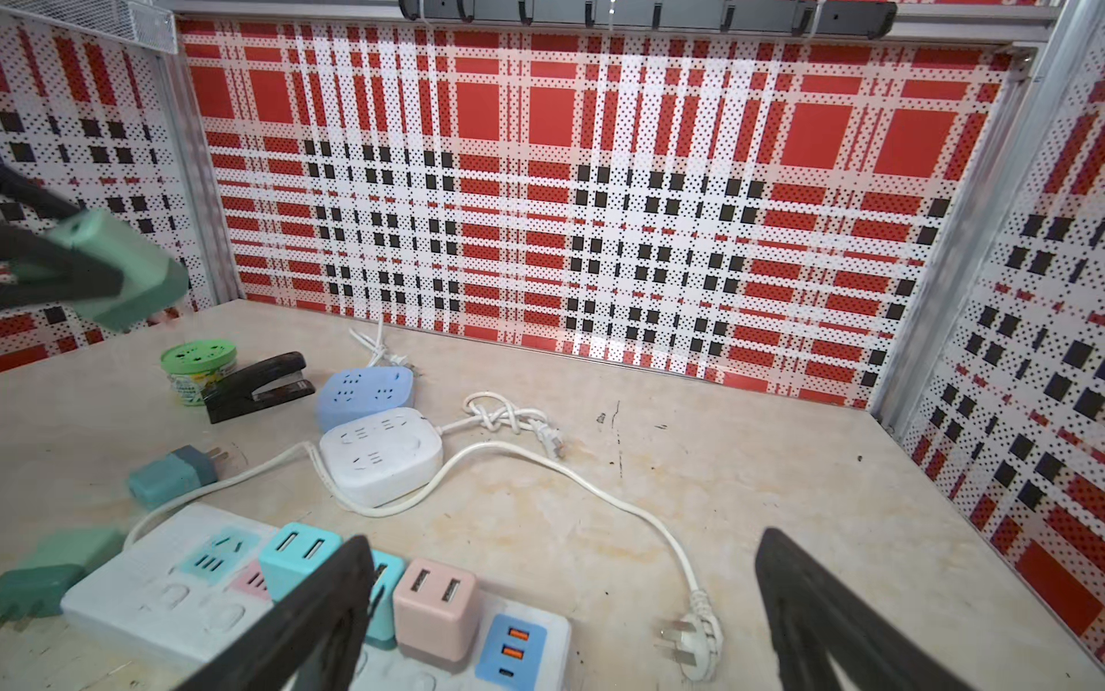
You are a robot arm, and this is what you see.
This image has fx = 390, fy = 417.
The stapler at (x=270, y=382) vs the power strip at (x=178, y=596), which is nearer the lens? the power strip
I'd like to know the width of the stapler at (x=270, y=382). ~0.049 m
